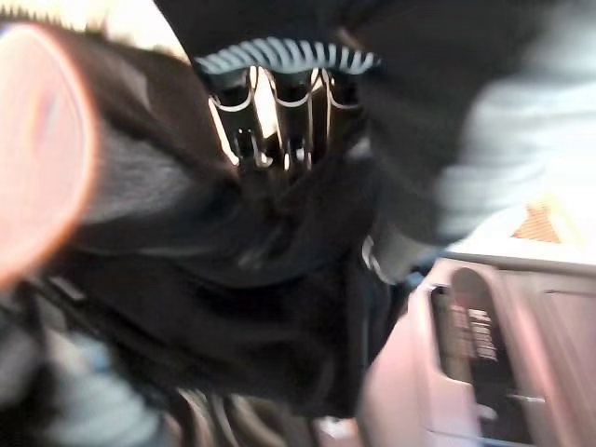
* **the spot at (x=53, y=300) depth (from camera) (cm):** 15.9
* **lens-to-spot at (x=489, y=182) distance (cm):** 6.4
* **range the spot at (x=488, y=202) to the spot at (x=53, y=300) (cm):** 20.7
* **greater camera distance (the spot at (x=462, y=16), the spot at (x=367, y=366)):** spot at (x=367, y=366)
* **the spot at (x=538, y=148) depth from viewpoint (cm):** 5.6
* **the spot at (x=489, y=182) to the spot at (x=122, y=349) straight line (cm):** 18.4
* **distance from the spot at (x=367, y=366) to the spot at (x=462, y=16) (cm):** 10.3
